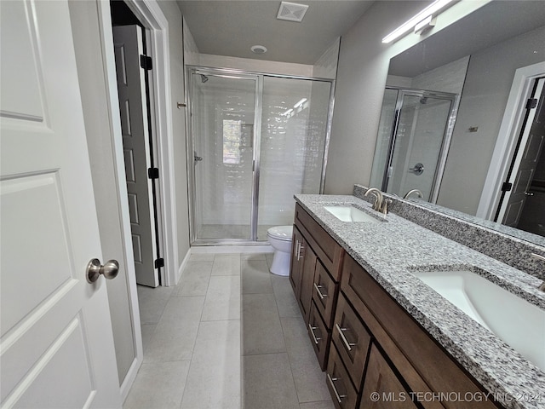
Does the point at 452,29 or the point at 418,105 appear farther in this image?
the point at 418,105

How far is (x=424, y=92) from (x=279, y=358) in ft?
6.17

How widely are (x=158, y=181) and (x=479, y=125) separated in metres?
2.05

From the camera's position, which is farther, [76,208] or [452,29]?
[452,29]

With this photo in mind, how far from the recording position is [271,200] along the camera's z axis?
3.54m

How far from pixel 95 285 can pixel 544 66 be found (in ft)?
5.61

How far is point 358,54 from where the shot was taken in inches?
78.9

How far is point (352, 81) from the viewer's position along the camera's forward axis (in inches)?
81.7

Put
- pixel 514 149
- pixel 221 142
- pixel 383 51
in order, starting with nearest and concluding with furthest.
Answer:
pixel 514 149, pixel 383 51, pixel 221 142

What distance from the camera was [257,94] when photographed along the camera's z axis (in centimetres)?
270

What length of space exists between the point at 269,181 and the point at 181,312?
2.22 metres

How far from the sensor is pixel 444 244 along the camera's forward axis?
1.03 metres

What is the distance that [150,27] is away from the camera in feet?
4.99

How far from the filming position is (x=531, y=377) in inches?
16.3

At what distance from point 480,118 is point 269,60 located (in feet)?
9.13

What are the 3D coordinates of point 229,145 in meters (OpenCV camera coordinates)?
(-0.63, -0.87, 3.25)

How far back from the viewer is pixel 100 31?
2.83 feet

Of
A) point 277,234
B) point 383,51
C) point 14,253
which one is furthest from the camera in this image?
point 277,234

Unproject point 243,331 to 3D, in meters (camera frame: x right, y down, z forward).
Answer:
(-0.20, 0.90, 1.57)

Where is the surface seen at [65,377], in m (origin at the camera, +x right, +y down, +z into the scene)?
(-0.52, 0.43, 0.56)

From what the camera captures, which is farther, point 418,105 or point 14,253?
point 418,105

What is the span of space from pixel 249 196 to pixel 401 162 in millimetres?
2269

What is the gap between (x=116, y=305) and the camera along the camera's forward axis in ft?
3.44
